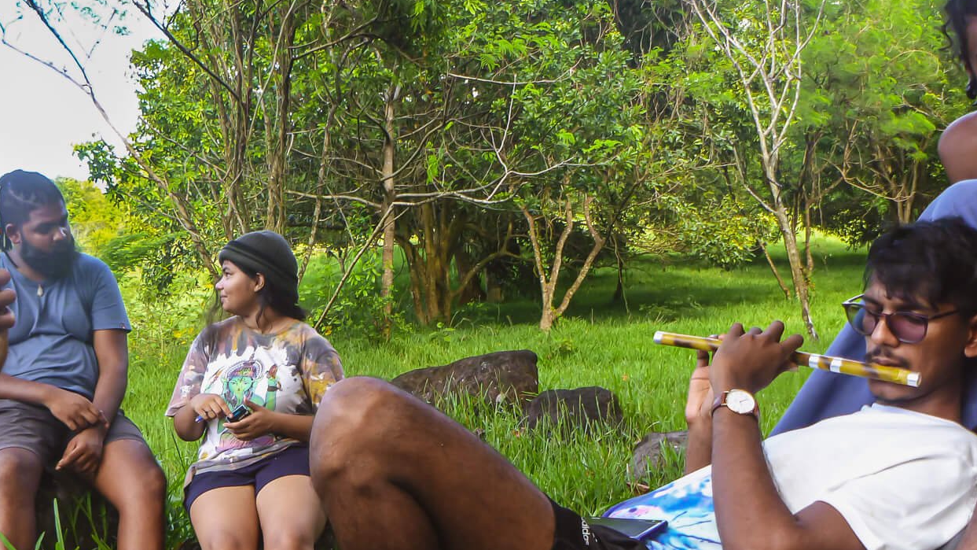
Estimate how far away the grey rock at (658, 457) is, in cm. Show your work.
Opposite edges: (631, 457), (684, 457)
Real span ≈ 22.6 cm
Span in the image = 684 - 631 = 53 px
Focal length ≈ 1060 px
Depth = focal length · real span / span in the image = 1060 · 22.6 / 53 = 452.0 cm
